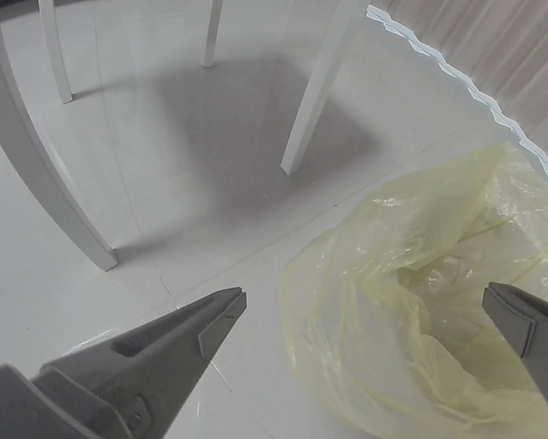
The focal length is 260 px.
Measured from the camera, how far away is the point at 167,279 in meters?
0.371

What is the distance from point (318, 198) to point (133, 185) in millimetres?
317

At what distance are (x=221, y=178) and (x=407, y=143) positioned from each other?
48.2cm

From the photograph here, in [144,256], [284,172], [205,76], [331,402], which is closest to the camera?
[331,402]

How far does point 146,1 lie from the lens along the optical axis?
2.340 ft

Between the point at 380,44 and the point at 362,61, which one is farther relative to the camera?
the point at 380,44

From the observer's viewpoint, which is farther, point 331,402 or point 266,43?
point 266,43

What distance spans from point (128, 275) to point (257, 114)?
1.289 ft

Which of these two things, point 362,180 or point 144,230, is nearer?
point 144,230

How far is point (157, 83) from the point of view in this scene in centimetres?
54.0

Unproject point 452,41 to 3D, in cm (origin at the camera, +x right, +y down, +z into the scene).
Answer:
(89.1, -92.4, 92.8)

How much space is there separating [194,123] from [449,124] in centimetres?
80.3

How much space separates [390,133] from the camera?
61.5cm

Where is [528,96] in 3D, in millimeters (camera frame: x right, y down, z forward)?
(1174, -543, 736)

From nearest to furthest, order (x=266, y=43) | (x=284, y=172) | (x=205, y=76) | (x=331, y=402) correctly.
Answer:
(x=331, y=402)
(x=284, y=172)
(x=205, y=76)
(x=266, y=43)

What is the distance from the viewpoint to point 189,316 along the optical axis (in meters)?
0.084

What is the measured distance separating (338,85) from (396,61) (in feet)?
1.564

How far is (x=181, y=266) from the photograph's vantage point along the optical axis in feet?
1.256

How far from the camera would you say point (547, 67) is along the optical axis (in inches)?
23.41

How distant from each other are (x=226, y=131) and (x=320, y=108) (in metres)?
0.225

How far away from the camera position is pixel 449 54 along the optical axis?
967 millimetres

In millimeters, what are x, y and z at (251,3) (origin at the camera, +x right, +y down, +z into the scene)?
(-151, -843, 852)

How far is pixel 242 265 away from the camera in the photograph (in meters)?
0.399
